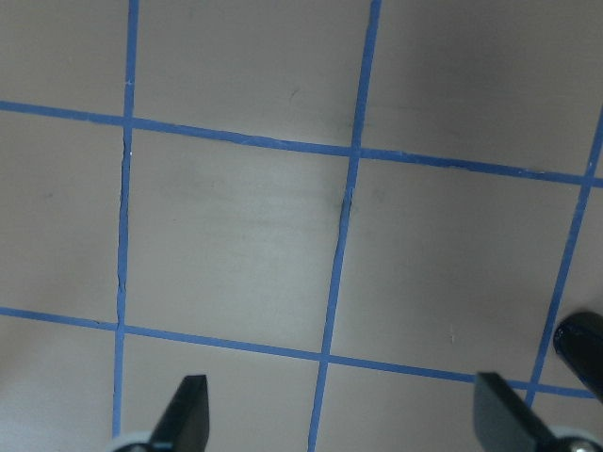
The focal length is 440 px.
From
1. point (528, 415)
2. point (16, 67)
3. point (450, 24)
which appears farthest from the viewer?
point (16, 67)

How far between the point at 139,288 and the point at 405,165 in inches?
12.88

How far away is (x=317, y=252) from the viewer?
0.479 metres

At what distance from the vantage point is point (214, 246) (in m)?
0.484

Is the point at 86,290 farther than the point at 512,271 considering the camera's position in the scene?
Yes

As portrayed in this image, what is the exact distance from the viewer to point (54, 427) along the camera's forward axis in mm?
547

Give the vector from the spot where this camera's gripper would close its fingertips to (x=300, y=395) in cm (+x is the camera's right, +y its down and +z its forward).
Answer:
(-1.8, 14.3, 35.7)

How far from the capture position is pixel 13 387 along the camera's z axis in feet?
1.764

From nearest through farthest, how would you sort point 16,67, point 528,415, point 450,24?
point 528,415 < point 450,24 < point 16,67

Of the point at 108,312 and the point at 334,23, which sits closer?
the point at 334,23

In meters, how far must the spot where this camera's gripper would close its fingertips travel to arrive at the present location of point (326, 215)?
0.317

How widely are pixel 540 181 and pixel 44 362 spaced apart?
23.76 inches

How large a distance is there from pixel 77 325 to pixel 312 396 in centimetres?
29.1

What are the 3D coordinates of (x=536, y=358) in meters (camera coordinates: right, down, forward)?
(0.261, 0.150, 0.491)

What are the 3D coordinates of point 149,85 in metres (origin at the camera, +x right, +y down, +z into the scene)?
(-0.162, -0.145, 0.452)

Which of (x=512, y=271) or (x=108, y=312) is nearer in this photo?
(x=512, y=271)

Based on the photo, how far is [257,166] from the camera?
0.463 meters

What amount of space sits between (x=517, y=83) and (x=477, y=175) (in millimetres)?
97

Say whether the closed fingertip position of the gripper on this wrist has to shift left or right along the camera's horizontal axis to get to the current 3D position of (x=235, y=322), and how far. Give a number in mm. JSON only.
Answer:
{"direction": "left", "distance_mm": 93}

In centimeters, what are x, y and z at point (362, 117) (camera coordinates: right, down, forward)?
(5.8, -11.1, 44.7)

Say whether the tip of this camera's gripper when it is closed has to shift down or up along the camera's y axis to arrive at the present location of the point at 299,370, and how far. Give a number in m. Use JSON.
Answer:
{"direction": "down", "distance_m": 0.112}

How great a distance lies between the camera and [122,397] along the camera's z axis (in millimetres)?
532

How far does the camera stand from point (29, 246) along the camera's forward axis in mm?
497

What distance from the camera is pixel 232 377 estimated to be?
1.697 ft

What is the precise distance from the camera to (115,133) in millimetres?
464

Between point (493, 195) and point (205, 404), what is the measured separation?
15.66 inches

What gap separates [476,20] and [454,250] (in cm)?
23.1
